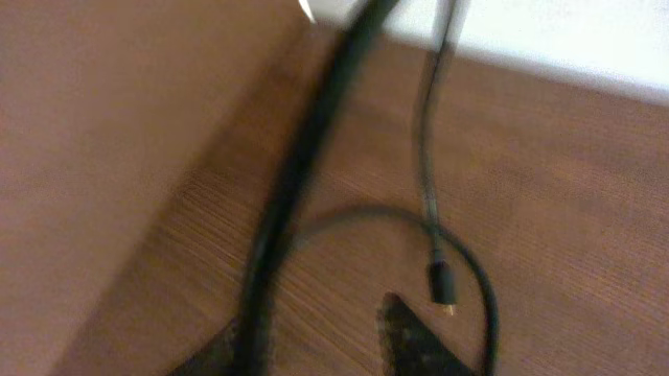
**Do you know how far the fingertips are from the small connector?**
6.0 inches

